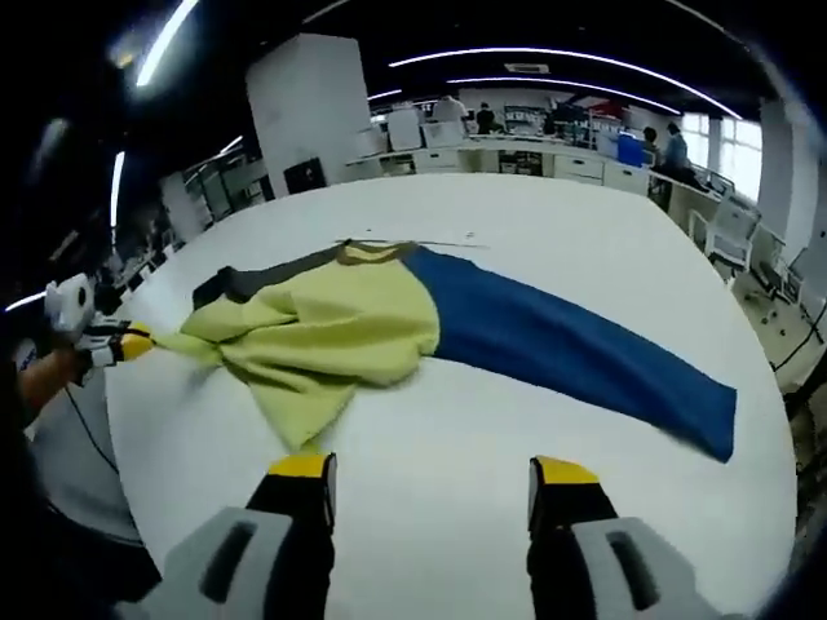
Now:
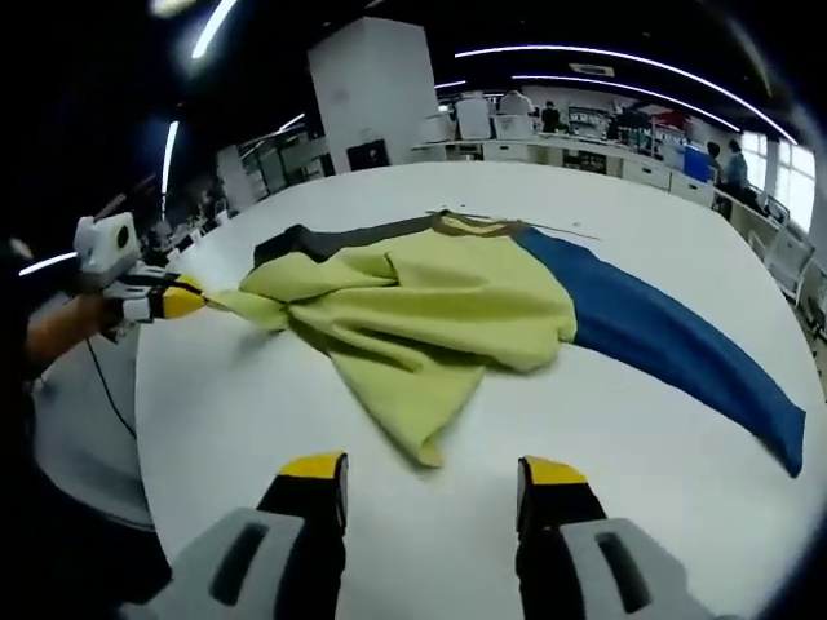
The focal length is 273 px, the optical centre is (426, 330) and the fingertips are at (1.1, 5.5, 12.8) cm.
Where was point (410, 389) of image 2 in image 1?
[298, 407]
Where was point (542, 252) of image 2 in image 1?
[424, 271]
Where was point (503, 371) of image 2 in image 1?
[370, 387]
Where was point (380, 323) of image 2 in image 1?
[280, 357]
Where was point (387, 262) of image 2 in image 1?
[292, 300]
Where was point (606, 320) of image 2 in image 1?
[471, 331]
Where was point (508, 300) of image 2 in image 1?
[380, 324]
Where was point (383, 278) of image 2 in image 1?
[289, 314]
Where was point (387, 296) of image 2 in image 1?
[286, 332]
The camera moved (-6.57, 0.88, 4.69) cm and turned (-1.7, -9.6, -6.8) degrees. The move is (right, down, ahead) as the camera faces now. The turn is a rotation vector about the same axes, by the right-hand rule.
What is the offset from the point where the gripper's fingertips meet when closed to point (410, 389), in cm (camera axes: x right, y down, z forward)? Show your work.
Match in image 1: (298, 407)
Lens distortion: too large to triangulate
Depth by eye: about 17.2 cm
Right of the camera = (x - centre x) * depth / focal length = (410 - 426) * 17.2 / 273 = -1.0 cm
Down from the camera = (y - centre y) * depth / focal length = (389 - 330) * 17.2 / 273 = 3.7 cm
Offset = (right, down, depth) - fingertips = (-1.0, 3.7, 17.2) - (1.1, 5.5, 12.8) = (-2.1, -1.8, 4.4) cm
Is that point where the fingertips would close? no
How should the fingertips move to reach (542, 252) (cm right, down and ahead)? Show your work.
Match in image 1: (424, 271)
Lens distortion: too large to triangulate
Depth by eye: about 27.5 cm
Right of the camera: about 12.8 cm
Down from the camera: about -8.7 cm
Offset = (right, down, depth) - fingertips = (12.8, -8.7, 27.5) - (1.1, 5.5, 12.8) = (11.7, -14.2, 14.7) cm
Is that point where the fingertips would close? no
